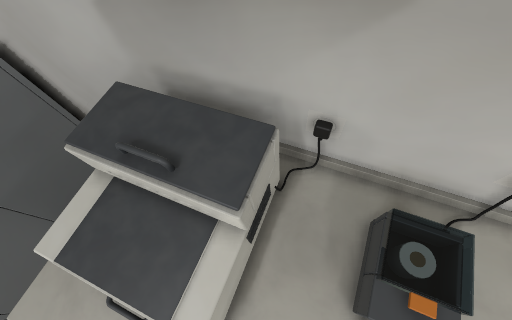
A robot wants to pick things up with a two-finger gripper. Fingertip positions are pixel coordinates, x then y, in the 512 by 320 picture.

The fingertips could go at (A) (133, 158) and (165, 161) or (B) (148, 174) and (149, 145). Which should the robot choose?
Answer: B

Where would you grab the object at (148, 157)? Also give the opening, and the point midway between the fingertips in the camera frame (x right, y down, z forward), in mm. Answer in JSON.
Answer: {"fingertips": [[140, 166], [151, 150]], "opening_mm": 33, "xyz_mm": [-187, -3, 401]}

